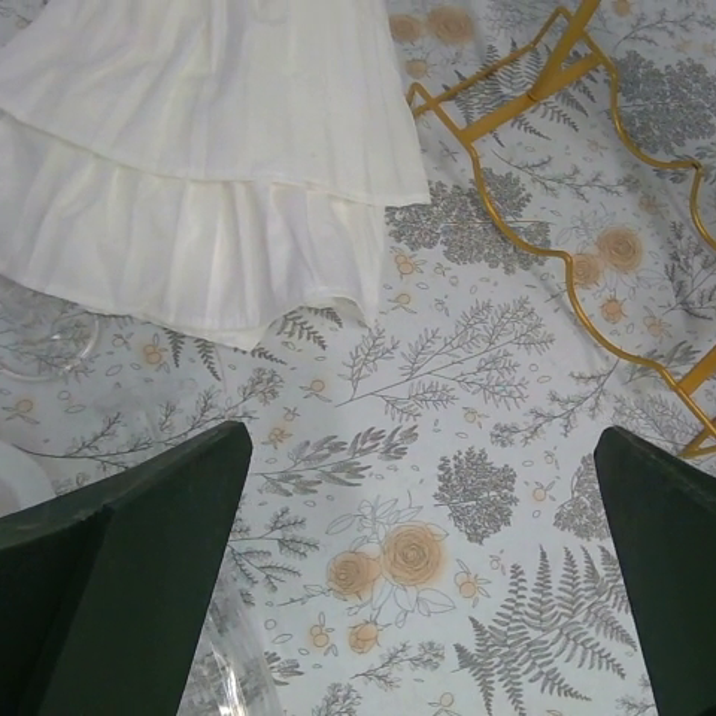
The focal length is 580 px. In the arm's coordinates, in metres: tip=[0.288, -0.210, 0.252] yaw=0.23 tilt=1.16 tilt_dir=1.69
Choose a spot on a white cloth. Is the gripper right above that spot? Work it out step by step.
White cloth: pixel (203, 149)
Spot straight below the gripper: (336, 492)
Gap right in the image ≈ -0.096 m
Gap up in the image ≈ 0.208 m
Image right, in the arm's axes = (cos(yaw), sin(yaw)) = (cos(0.23), sin(0.23)) = (0.974, 0.228)
Image up, in the arm's axes = (-sin(yaw), cos(yaw)) = (-0.228, 0.974)
Move = gap right × image right + gap up × image up = -0.096 × (0.974, 0.228) + 0.208 × (-0.228, 0.974) = (-0.141, 0.181) m
New position = tip + move = (0.288, -0.210) + (-0.141, 0.181) = (0.147, -0.029) m
Length of the move = √((-0.141)² + 0.181²) = 0.229 m
Lined up (within 0.02 m)? 0.229 ≥ 0.02, so no
